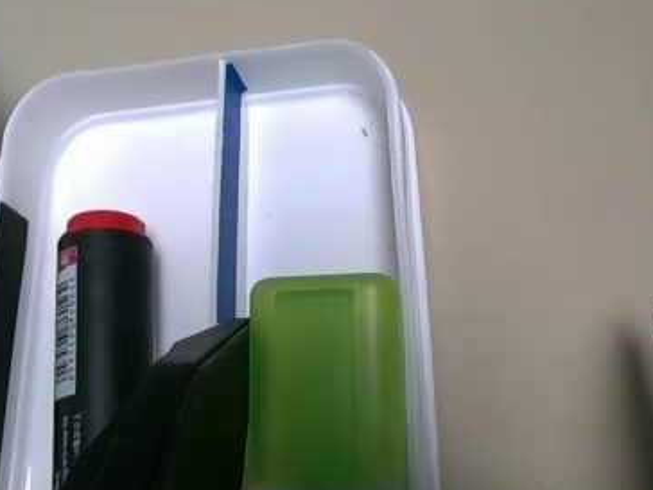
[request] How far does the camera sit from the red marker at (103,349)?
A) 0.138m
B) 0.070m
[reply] A
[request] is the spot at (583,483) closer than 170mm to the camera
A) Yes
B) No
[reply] A
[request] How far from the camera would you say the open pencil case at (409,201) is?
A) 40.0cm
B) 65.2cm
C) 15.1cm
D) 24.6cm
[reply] C
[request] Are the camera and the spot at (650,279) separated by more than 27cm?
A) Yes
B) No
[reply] B
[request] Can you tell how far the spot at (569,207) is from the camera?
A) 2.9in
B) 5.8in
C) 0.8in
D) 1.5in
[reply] B
